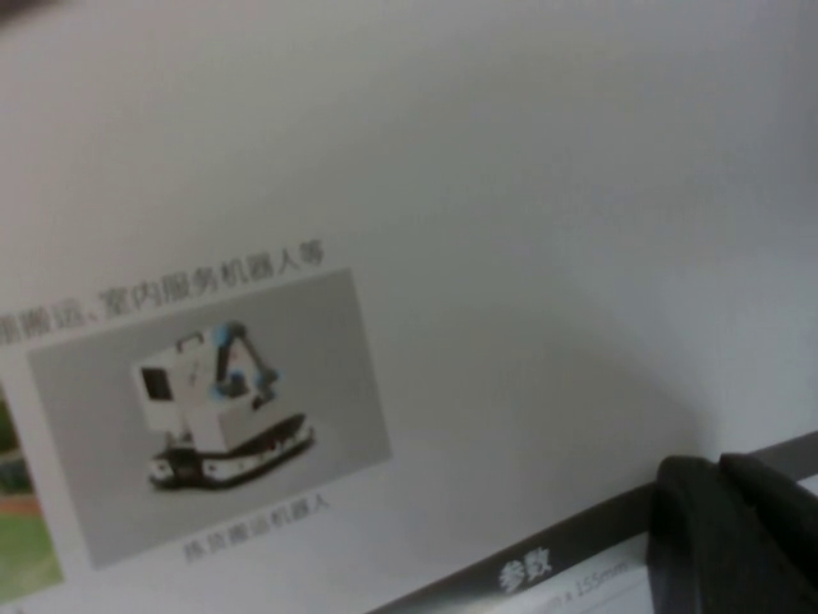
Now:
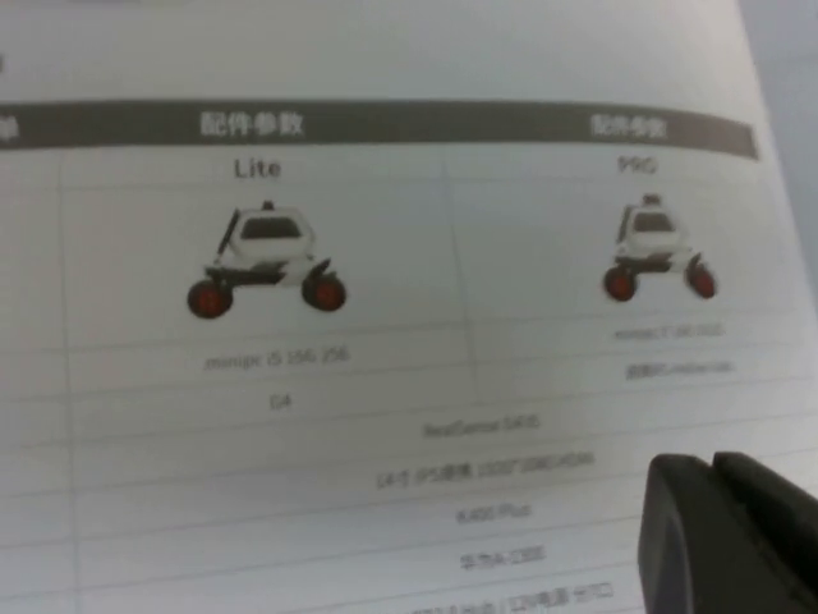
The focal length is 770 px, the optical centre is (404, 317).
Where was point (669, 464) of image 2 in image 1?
on the gripper
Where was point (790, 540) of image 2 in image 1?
on the gripper
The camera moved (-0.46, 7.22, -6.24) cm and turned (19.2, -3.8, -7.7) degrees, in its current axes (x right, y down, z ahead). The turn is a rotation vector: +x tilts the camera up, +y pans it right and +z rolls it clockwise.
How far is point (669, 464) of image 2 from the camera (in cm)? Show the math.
In image 1: it moves with the camera, so can't triangulate
Depth by eye ~ 10.7 cm
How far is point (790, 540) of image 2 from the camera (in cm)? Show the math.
In image 1: it moves with the camera, so can't triangulate
Depth by eye ~ 8.8 cm
